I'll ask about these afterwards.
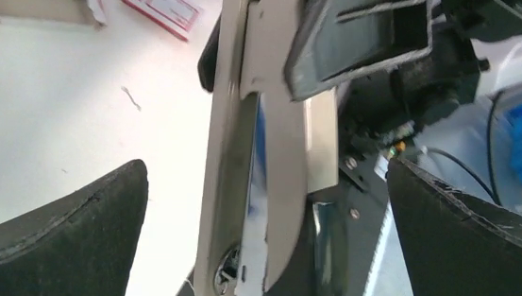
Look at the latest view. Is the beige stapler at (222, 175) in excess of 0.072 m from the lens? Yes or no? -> yes
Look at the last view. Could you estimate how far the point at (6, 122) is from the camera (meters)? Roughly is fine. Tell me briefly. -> Around 0.27 m.
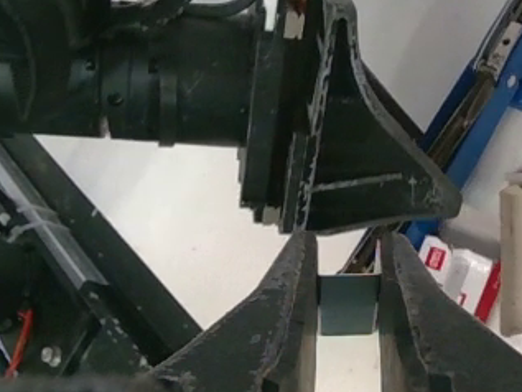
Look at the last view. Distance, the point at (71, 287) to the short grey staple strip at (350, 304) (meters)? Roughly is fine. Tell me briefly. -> Looks like 0.41 m.
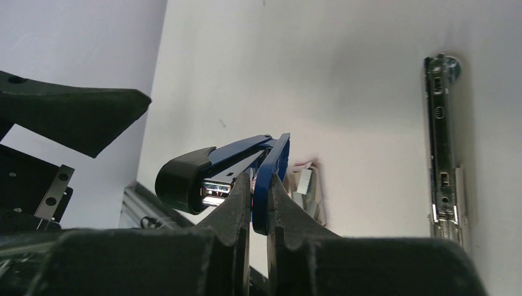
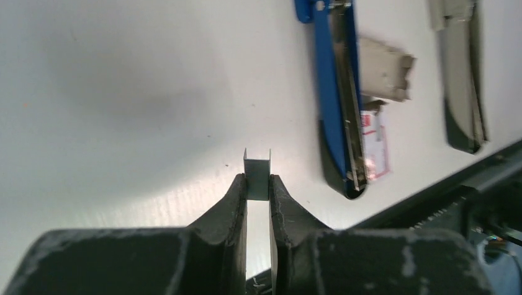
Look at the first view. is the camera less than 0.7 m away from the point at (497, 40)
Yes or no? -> yes
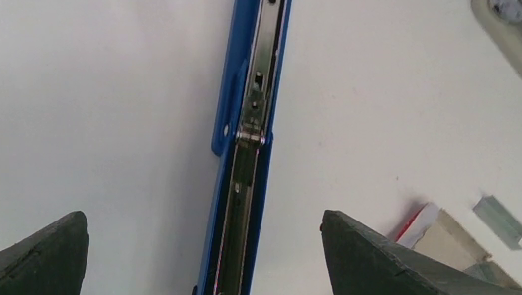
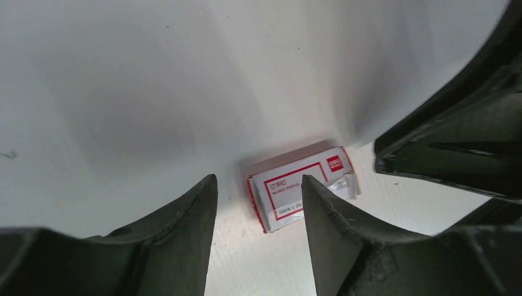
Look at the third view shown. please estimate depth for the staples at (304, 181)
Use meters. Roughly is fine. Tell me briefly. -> Roughly 0.33 m.
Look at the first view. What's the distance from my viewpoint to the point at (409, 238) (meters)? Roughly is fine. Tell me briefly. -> Looks like 0.13 m.
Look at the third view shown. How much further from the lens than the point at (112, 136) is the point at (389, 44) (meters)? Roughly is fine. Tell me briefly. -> Something like 0.09 m.
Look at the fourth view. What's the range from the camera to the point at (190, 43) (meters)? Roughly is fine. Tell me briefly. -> 0.16 m, roughly.
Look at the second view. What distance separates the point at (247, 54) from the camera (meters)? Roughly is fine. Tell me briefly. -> About 0.27 m from the camera.
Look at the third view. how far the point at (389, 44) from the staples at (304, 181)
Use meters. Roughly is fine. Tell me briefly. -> Somewhere around 0.18 m.
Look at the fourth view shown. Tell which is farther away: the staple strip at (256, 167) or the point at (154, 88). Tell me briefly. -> The point at (154, 88) is farther.
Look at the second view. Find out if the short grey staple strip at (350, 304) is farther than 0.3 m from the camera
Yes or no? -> no
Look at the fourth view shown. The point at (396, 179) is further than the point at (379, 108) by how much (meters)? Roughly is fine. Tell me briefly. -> It's 0.06 m deeper.
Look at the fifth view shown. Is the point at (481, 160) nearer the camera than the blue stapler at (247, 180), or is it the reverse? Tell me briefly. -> That's the blue stapler at (247, 180).
